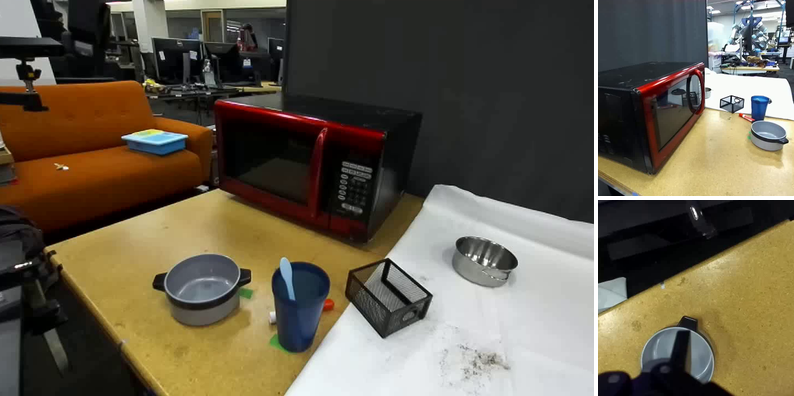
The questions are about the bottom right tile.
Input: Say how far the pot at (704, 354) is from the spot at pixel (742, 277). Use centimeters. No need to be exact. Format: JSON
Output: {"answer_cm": 16}
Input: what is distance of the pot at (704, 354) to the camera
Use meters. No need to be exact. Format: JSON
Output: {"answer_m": 0.53}
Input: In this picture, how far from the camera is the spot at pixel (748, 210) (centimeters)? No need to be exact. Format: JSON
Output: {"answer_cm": 118}
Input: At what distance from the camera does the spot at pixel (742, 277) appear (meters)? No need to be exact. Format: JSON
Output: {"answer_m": 0.53}
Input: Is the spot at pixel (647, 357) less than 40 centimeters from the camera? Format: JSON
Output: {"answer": false}
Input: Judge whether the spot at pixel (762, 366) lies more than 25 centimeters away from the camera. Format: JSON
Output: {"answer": true}
